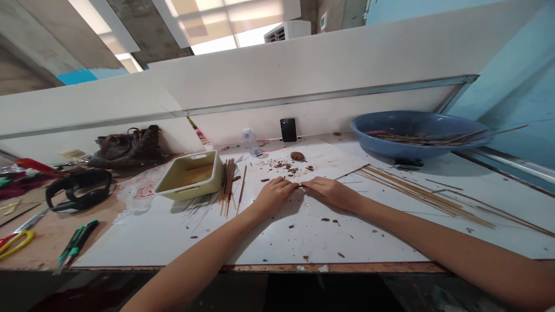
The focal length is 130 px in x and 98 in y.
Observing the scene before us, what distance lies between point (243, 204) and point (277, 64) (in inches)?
27.11

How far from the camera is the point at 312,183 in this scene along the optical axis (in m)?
0.379

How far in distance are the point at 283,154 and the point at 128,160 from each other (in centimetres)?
76.4

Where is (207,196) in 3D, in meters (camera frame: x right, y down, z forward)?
(-0.241, 0.195, 0.485)

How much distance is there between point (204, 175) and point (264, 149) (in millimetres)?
333

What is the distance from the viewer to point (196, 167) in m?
0.626

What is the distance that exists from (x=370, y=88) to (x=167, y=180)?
976 millimetres

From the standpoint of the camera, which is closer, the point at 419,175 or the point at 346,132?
the point at 419,175

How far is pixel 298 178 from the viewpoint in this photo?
1.603ft

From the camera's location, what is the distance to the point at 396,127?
25.16 inches

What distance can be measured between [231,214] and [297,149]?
1.495 feet

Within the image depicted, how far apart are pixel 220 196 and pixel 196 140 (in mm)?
503

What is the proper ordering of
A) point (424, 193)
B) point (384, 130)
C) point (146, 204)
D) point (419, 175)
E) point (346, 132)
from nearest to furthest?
1. point (424, 193)
2. point (419, 175)
3. point (146, 204)
4. point (384, 130)
5. point (346, 132)

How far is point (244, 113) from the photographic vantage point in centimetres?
65.9

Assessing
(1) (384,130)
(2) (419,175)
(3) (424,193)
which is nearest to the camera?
(3) (424,193)

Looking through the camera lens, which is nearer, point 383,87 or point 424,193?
point 424,193

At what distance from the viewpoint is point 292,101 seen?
0.590m

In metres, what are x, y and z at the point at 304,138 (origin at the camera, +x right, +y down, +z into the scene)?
(0.173, -0.134, 0.775)

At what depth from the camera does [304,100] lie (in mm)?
577

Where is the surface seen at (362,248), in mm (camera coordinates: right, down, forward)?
(191, 265, 290)

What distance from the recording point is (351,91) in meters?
0.557

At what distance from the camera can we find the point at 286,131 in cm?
69.6

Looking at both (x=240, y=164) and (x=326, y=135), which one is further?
(x=326, y=135)
